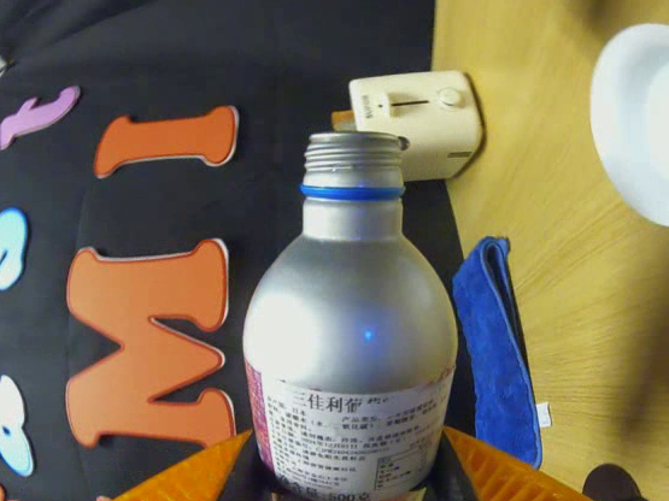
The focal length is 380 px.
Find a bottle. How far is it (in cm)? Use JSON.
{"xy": [348, 320], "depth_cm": 8.7}
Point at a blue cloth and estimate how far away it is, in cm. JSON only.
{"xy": [482, 284], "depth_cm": 44.5}
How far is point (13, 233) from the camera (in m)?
0.629
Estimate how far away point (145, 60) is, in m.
0.570
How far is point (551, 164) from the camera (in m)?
0.291
